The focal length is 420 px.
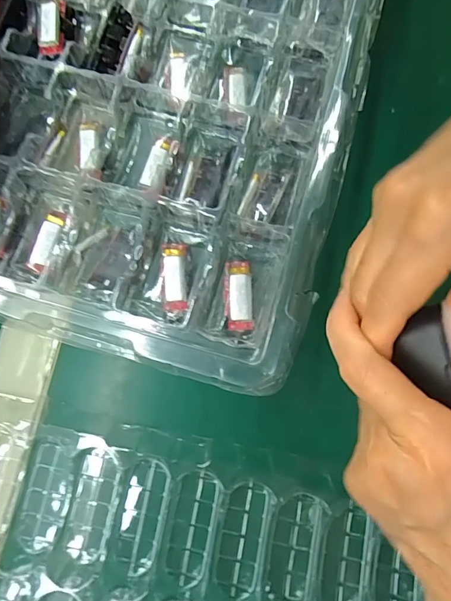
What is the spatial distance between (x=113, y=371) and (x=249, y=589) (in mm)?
154

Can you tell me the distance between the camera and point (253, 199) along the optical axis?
298 millimetres

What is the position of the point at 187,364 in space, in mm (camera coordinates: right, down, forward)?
(-20, 32, 218)

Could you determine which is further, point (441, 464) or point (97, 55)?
point (97, 55)

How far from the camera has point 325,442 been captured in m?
0.296

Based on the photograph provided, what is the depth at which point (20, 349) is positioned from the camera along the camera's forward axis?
0.287 m

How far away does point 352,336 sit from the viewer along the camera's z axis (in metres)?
0.182

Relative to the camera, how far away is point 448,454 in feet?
0.512

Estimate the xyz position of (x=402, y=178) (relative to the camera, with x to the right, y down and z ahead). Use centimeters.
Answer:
(6.8, -4.8, 16.5)

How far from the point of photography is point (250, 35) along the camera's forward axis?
0.943ft

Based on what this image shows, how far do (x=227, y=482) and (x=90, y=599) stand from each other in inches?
4.06

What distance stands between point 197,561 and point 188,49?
339 mm

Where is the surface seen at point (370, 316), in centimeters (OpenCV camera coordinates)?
(6.0, 0.6, 17.7)

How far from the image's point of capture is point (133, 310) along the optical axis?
256 millimetres

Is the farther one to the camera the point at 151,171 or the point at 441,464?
the point at 151,171

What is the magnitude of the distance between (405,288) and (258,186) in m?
0.159

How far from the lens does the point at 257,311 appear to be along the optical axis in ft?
0.850

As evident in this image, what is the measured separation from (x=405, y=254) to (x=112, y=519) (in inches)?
8.94

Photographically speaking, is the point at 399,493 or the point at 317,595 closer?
the point at 399,493

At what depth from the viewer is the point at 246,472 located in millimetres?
271

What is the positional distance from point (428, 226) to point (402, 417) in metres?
0.072
